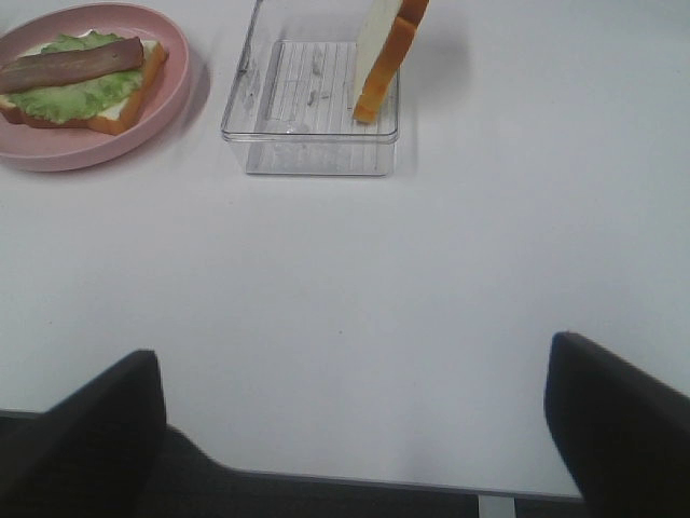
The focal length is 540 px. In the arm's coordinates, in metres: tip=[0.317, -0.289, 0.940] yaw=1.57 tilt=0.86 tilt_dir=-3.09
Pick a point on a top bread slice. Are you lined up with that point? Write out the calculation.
Top bread slice: at (389, 27)
Going straight down, the gripper lands at: (358, 470)
Error right in the picture ~ 0.029 m
Error up in the picture ~ 0.284 m
Picture right, in the arm's axes = (cos(yaw), sin(yaw)) = (cos(1.57), sin(1.57)) = (0.001, 1.000)
Picture up, in the arm's axes = (-sin(yaw), cos(yaw)) = (-1.000, 0.001)
Move = error right * picture right + error up * picture up = 0.029 * (0.001, 1.000) + 0.284 * (-1.000, 0.001) = (-0.284, 0.029) m
Target = tip + move = (0.317, -0.289) + (-0.284, 0.029) = (0.033, -0.260) m
Distance to move = sqrt((-0.284)**2 + 0.029**2) = 0.285 m
Lined up (within 0.02 m)? 0.285 >= 0.02, so no
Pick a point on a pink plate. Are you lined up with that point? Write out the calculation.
Pink plate: at (27, 148)
Going straight down, the gripper lands at: (358, 470)
Error right in the picture ~ -0.269 m
Error up in the picture ~ 0.252 m
Picture right, in the arm's axes = (cos(yaw), sin(yaw)) = (cos(1.57), sin(1.57)) = (0.001, 1.000)
Picture up, in the arm's axes = (-sin(yaw), cos(yaw)) = (-1.000, 0.001)
Move = error right * picture right + error up * picture up = -0.269 * (0.001, 1.000) + 0.252 * (-1.000, 0.001) = (-0.252, -0.269) m
Target = tip + move = (0.317, -0.289) + (-0.252, -0.269) = (0.065, -0.558) m
Distance to move = sqrt((-0.252)**2 + (-0.269)**2) = 0.369 m
Lined up (within 0.02 m)? 0.369 >= 0.02, so no
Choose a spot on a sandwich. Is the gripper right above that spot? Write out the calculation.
Sandwich: at (90, 81)
Going straight down, the gripper lands at: (358, 470)
Error right in the picture ~ -0.217 m
Error up in the picture ~ 0.303 m
Picture right, in the arm's axes = (cos(yaw), sin(yaw)) = (cos(1.57), sin(1.57)) = (0.001, 1.000)
Picture up, in the arm's axes = (-sin(yaw), cos(yaw)) = (-1.000, 0.001)
Move = error right * picture right + error up * picture up = -0.217 * (0.001, 1.000) + 0.303 * (-1.000, 0.001) = (-0.303, -0.217) m
Target = tip + move = (0.317, -0.289) + (-0.303, -0.217) = (0.014, -0.506) m
Distance to move = sqrt((-0.303)**2 + (-0.217)**2) = 0.373 m
Lined up (within 0.02 m)? 0.373 >= 0.02, so no
